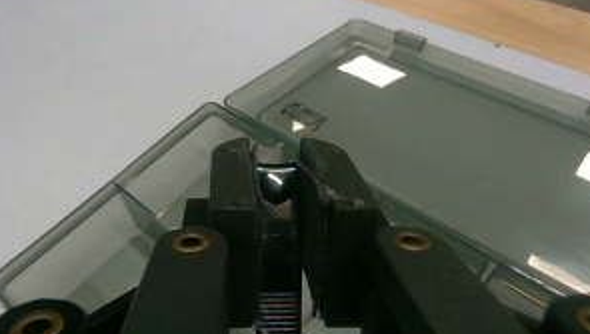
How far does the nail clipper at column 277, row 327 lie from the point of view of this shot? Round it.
That's 10 centimetres.
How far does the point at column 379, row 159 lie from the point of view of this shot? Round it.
That's 24 centimetres.
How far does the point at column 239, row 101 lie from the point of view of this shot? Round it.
That's 26 centimetres.
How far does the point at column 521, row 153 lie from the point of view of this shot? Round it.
That's 24 centimetres.
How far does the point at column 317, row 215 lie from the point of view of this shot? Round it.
That's 9 centimetres.
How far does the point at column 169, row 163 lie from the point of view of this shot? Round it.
That's 20 centimetres.
